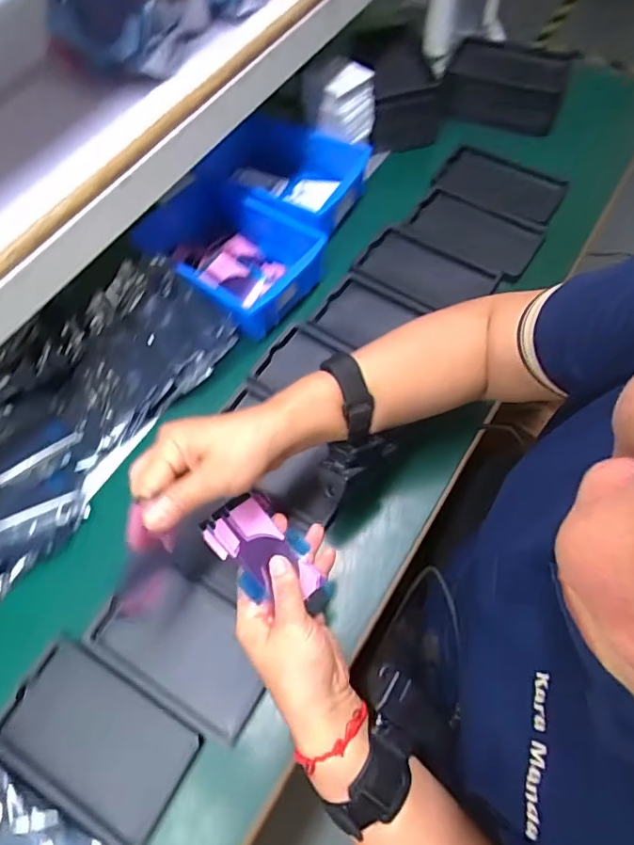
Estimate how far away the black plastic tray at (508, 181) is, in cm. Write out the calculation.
Endpoints: (443, 165), (558, 208)
Real size ≈ 16.4 cm
Size in the image = √((558 - 443)² + (208 - 165)²) = 123 px
Focal length ≈ 520 px
Depth = focal length · real size / size in the image = 520 · 16.4 / 123 = 69.3 cm
